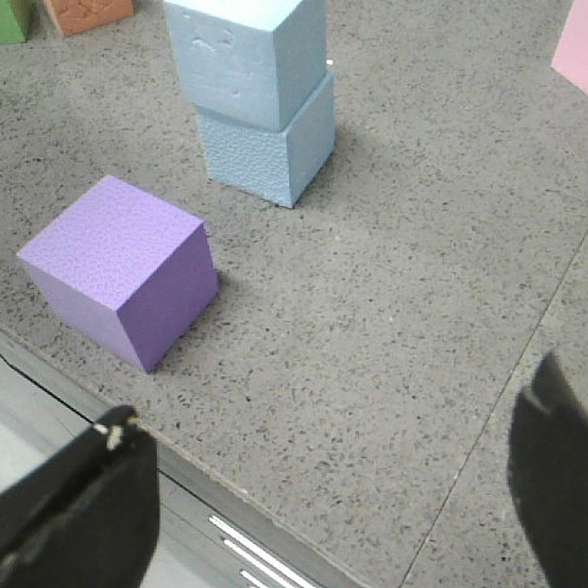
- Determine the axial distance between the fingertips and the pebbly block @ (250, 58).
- 20.9 cm ahead.
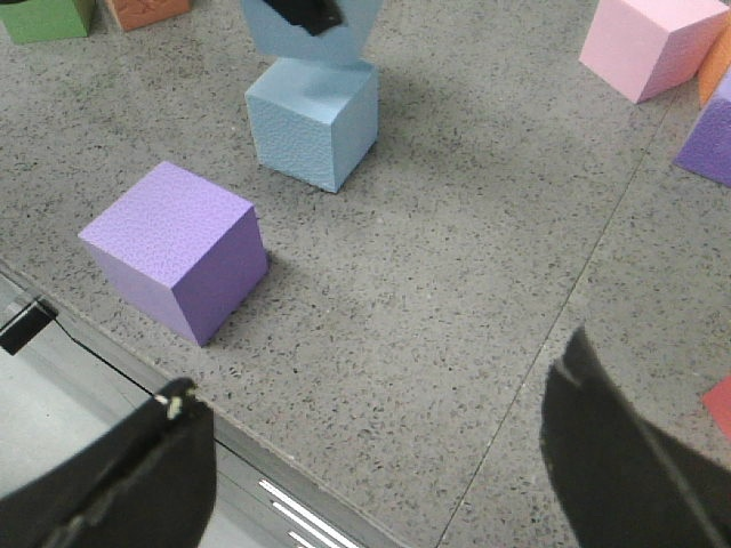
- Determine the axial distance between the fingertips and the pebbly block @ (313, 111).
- 23.6 cm ahead.
